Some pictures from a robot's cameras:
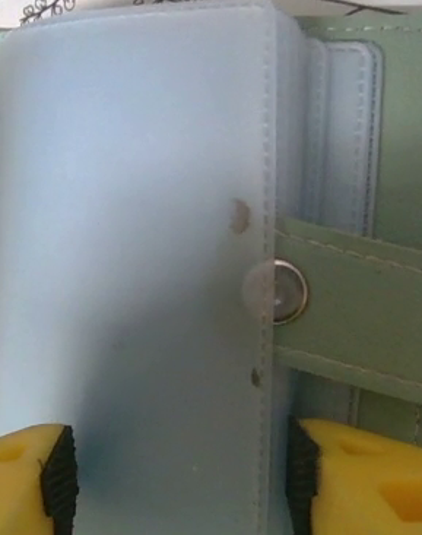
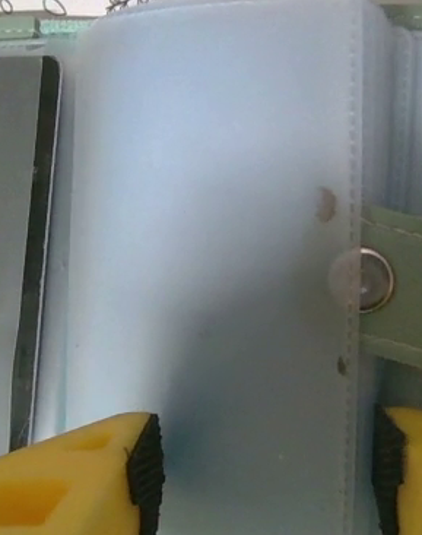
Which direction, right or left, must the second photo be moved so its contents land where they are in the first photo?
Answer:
Left
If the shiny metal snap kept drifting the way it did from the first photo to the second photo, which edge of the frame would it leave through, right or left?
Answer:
Right
